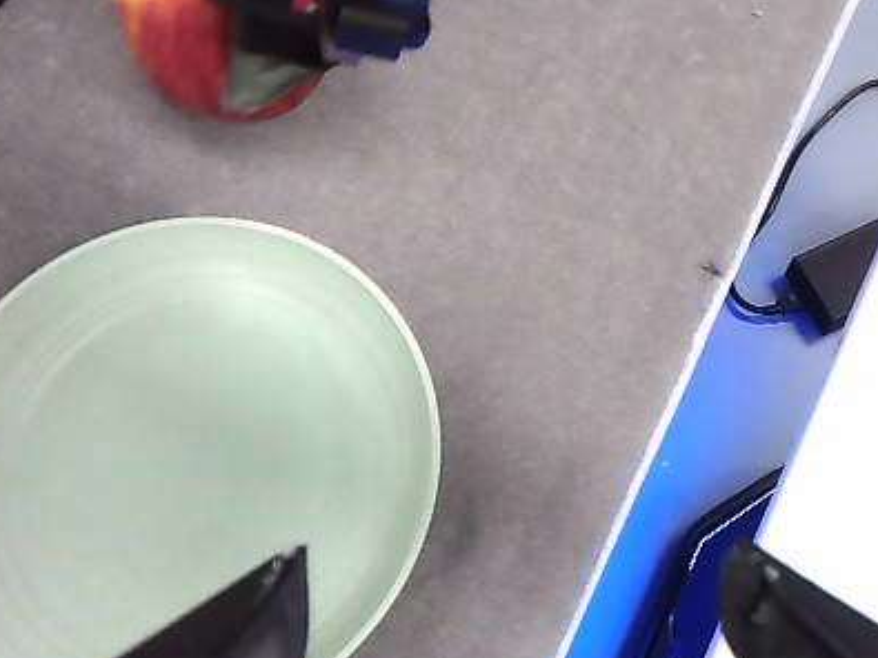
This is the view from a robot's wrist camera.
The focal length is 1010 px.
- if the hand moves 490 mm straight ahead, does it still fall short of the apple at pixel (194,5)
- No.
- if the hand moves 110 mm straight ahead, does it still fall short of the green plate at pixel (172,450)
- Yes.
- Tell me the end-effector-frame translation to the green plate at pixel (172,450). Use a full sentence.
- The hand-frame displacement from the fingertips to the green plate at pixel (172,450) is 13.8 cm to the left, 9.9 cm down and 25.3 cm forward.
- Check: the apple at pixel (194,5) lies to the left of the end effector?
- Yes.
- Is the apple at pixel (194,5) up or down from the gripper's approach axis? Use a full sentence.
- In the gripper's own frame, the vertical direction toward the apple at pixel (194,5) is up.
